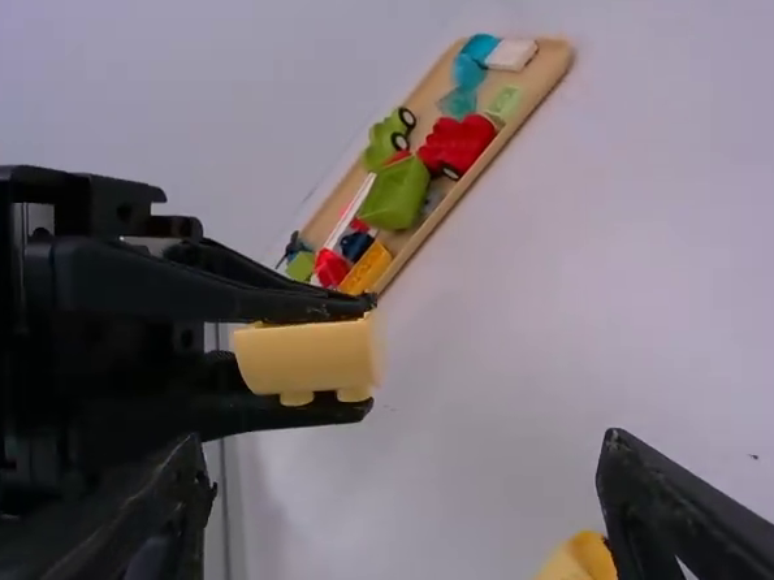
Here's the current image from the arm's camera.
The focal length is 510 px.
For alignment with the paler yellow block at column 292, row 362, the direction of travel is left.
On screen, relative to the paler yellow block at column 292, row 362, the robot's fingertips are lower.
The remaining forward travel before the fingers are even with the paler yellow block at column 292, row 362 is 4 cm.
